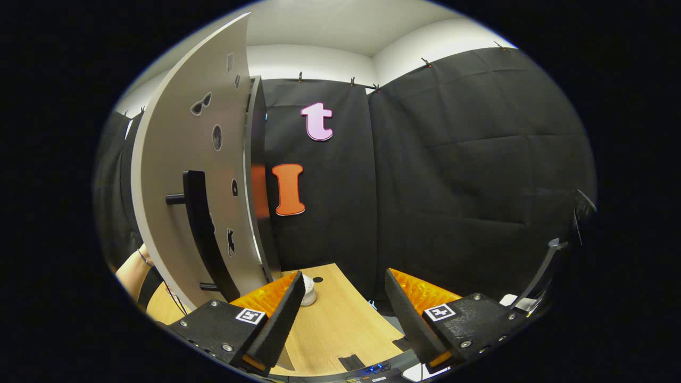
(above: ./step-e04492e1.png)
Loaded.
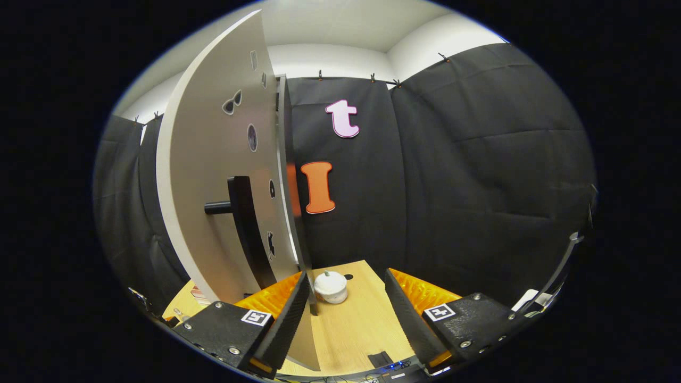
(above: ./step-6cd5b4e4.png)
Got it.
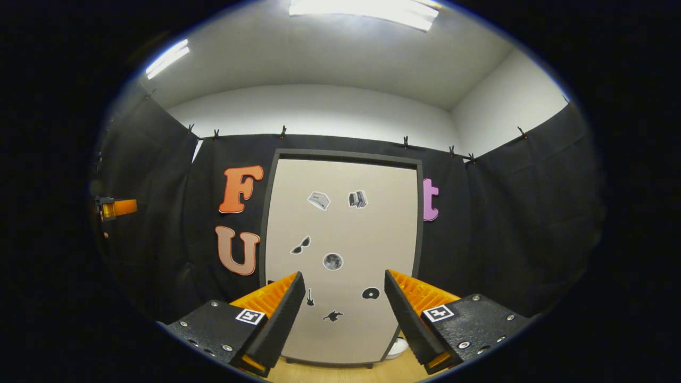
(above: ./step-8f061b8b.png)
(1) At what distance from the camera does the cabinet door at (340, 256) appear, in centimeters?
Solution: Roughly 36.7 centimetres.
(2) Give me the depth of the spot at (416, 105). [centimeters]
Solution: Roughly 149.0 centimetres.
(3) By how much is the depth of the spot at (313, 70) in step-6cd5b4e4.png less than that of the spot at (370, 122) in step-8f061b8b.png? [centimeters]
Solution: 43.4 centimetres.
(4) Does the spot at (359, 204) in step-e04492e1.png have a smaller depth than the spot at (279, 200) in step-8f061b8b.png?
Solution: Nope.
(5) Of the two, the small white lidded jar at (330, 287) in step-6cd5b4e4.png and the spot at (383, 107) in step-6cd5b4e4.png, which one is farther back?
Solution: The spot at (383, 107) in step-6cd5b4e4.png.
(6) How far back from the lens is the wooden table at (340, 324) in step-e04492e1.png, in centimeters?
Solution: Roughly 45.7 centimetres.
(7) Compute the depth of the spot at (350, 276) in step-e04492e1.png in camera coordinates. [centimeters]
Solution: Roughly 113.1 centimetres.
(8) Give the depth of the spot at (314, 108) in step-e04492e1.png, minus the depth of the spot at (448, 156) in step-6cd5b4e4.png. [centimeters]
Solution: 21.4 centimetres.
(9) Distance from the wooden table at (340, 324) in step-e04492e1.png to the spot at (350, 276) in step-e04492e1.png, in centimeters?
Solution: Roughly 69.1 centimetres.
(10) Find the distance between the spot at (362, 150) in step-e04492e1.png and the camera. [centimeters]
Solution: Roughly 108.2 centimetres.
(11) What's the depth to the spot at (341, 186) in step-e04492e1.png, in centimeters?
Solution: Roughly 106.4 centimetres.
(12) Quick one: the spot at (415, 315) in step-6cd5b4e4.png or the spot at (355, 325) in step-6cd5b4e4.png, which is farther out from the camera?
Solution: The spot at (355, 325) in step-6cd5b4e4.png.
